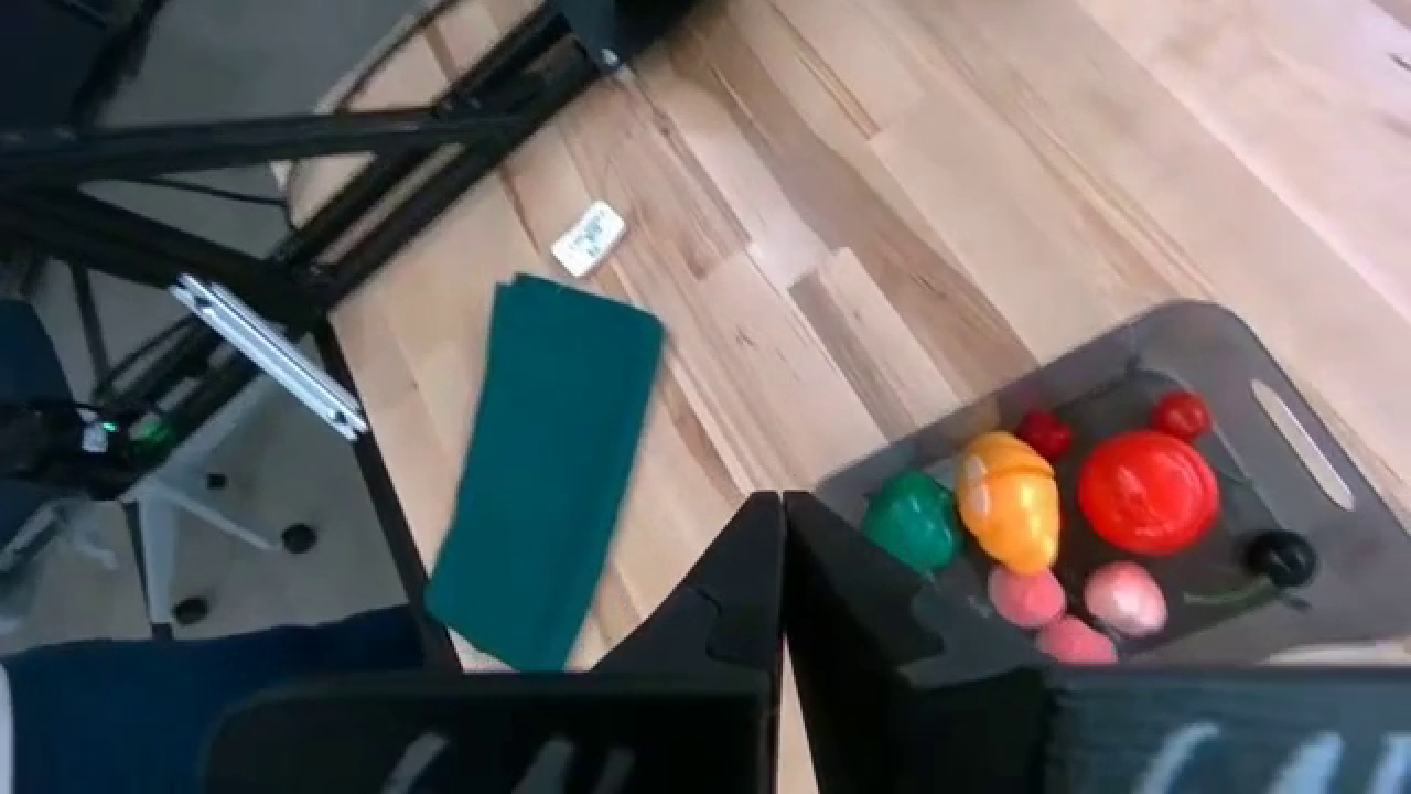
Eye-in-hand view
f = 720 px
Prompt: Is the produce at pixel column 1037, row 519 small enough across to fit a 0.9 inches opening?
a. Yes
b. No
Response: b.

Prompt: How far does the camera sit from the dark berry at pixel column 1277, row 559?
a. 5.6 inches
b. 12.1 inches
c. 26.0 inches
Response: b.

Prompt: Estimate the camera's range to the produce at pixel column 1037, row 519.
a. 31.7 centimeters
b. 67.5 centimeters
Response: a.

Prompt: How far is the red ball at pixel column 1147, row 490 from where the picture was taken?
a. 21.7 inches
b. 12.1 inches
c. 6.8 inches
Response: b.

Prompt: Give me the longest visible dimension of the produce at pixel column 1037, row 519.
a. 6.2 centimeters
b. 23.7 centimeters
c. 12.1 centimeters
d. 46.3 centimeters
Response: a.

